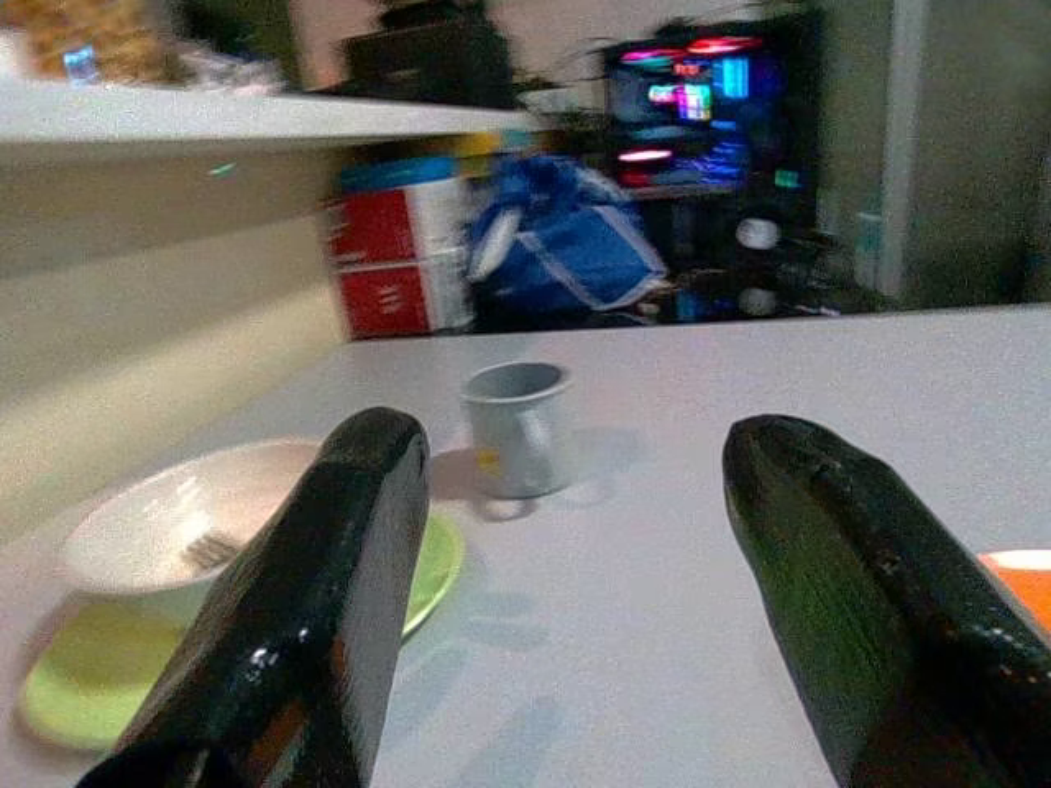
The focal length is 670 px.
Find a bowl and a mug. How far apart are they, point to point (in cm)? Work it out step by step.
Bowl: pixel (197, 524), depth ~ 40.4 cm
Mug: pixel (518, 427), depth ~ 43.5 cm
Difference across the image ~ 20.3 cm
Depth difference = 43.5 - 40.4 = 3.1 cm
Straight-line distance = sqrt(difference across the image**2 + depth difference**2) = sqrt(20.3**2 + 3.1**2) = 20.5 cm
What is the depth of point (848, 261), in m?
0.928
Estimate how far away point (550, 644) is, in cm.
32.4
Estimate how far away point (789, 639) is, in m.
0.084
